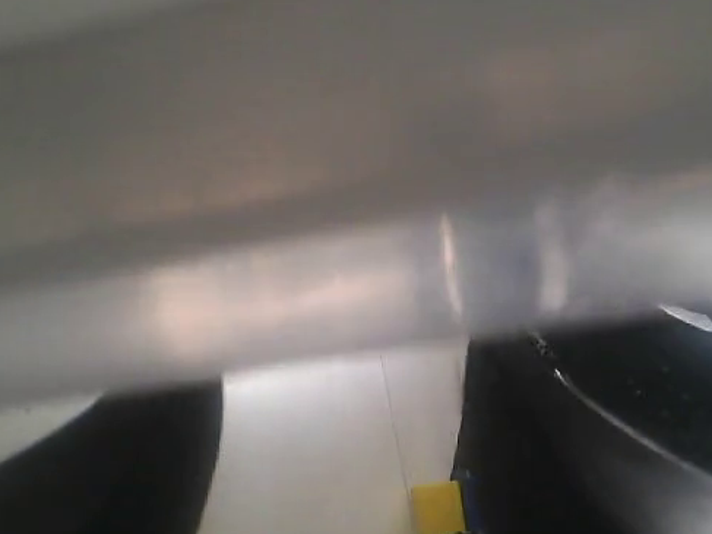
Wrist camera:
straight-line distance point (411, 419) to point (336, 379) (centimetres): 31.5
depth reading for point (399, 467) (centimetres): 88.4
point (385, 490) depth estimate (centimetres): 80.1
